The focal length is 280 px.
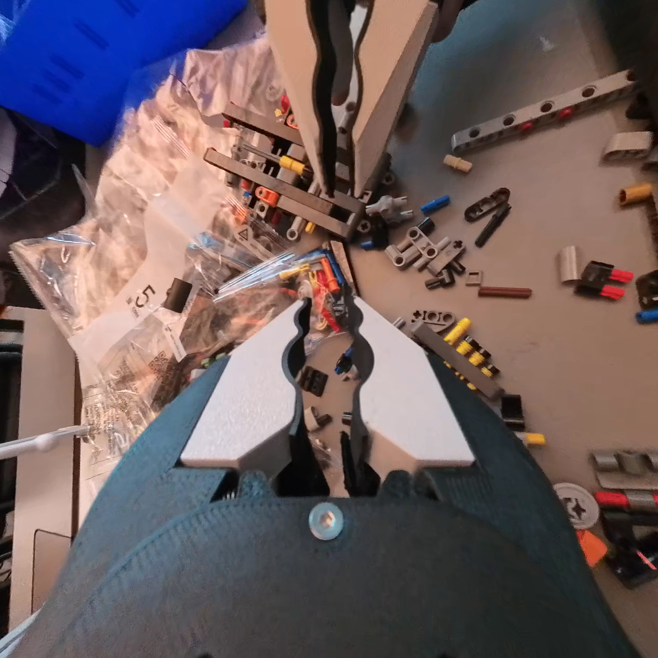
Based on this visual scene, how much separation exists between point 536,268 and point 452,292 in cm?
4.0

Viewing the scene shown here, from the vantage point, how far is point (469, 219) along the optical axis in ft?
0.506

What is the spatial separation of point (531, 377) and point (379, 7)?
0.163 m

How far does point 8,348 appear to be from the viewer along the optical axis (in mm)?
944

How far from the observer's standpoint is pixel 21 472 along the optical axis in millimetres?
379

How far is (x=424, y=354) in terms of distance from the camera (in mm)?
94

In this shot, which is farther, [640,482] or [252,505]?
[640,482]

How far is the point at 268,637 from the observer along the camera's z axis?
0.123 ft

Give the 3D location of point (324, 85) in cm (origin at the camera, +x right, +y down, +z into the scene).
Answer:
(-0.2, -10.3, 11.6)

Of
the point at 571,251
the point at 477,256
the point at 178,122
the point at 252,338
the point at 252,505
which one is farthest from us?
the point at 178,122

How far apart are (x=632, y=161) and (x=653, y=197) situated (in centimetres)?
2.3

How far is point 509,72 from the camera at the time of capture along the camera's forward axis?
0.510 feet

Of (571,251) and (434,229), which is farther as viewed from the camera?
(434,229)

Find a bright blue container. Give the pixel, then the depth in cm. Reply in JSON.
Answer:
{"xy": [89, 60], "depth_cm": 27.0}

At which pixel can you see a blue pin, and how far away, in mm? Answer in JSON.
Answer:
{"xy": [435, 204], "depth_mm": 161}

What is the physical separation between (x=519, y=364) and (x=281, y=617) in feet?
0.481

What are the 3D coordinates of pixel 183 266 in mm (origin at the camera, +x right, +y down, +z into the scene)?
(-109, -47, 207)

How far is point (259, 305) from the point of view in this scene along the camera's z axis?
7.35 inches

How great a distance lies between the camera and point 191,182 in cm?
19.1

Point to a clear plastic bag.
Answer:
[270, 281]

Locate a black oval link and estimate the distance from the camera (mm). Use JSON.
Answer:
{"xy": [486, 204], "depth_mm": 153}

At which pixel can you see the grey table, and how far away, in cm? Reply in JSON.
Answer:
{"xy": [534, 356], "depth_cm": 13.8}

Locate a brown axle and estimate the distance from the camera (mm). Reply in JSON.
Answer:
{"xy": [503, 292], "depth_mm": 143}
